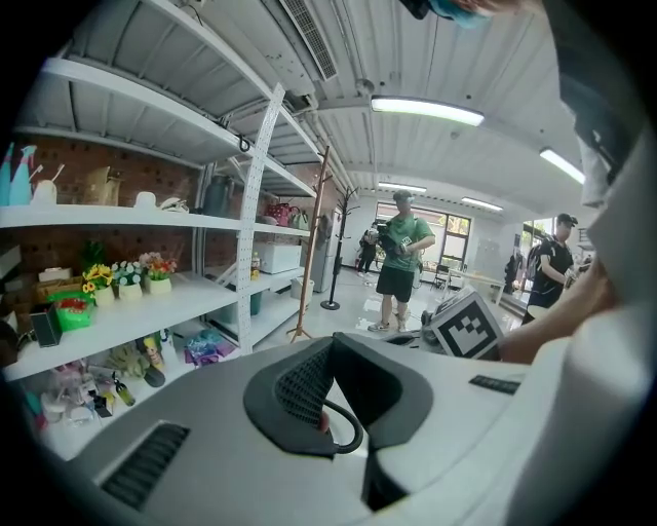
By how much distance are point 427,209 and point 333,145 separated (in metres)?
3.905

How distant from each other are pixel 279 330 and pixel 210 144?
5.312ft

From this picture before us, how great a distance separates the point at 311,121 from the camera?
161.4 cm

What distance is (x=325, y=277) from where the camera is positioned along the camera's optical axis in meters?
2.736

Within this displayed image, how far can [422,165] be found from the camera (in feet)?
8.989

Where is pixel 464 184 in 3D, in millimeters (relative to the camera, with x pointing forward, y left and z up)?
(2664, -3066, 1793)

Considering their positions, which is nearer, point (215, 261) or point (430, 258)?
point (215, 261)

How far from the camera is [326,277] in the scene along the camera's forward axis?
2.766m

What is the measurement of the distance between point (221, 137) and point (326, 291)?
2.628m

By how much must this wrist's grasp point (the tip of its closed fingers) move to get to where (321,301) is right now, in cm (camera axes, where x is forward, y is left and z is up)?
(227.4, 14.3, -55.8)

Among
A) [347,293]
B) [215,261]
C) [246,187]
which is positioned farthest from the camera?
[347,293]

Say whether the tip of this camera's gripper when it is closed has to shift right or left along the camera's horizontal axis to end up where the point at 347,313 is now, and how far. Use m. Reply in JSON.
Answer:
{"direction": "right", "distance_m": 0.231}

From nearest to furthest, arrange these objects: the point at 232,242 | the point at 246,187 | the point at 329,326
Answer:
the point at 246,187
the point at 232,242
the point at 329,326

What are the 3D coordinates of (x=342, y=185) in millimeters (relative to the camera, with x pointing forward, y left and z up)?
(4032, -330, 2146)

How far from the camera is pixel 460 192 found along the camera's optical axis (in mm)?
3465

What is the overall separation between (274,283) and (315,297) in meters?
1.394

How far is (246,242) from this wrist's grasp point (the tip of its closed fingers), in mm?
907

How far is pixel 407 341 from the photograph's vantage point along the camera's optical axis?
19.9 cm

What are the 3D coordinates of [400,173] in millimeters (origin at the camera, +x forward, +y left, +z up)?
(3064, -1600, 2039)

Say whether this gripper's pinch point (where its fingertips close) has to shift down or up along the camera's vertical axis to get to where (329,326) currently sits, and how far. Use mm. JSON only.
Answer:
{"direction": "down", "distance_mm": 693}

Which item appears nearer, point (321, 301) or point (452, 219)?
point (321, 301)

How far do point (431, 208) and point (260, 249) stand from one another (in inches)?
219.78

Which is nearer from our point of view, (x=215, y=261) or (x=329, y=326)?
(x=215, y=261)

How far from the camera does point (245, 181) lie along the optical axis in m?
0.755

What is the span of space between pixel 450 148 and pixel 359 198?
322.1 cm

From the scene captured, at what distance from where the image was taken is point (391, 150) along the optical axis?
8.240 feet

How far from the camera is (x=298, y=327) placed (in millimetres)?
1262
